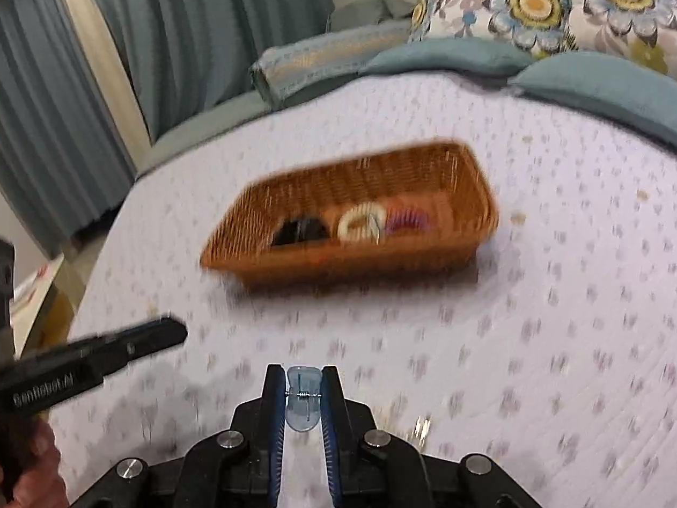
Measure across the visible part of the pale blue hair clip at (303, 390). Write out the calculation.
Actual size ≈ 2.6 cm
Edge pixels: (302, 432), (304, 366)
Size in the image = √((304 − 302)² + (432 − 366)²) = 66 px
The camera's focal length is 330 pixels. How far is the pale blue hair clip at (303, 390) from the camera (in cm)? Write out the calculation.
Depth = focal length × actual size / size in the image = 330 × 2.6 / 66 = 13.0 cm
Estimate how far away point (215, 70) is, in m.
1.886
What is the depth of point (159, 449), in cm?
23.4
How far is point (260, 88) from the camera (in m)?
1.366
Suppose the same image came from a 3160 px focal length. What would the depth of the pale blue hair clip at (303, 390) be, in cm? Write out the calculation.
Depth = focal length × actual size / size in the image = 3160 × 2.6 / 66 = 124.5 cm
